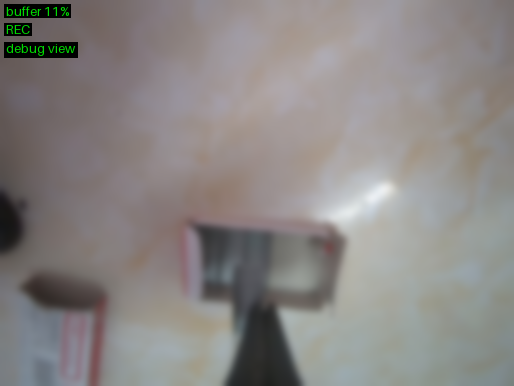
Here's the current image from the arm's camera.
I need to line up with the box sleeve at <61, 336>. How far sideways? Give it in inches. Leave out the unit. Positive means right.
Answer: -4.1
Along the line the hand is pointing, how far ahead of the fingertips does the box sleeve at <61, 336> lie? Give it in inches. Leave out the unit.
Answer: 0.4
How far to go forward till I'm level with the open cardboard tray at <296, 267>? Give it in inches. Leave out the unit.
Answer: 1.0
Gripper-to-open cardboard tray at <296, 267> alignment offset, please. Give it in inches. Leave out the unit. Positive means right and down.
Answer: (0.8, -0.1)
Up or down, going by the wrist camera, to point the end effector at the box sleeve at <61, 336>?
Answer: down
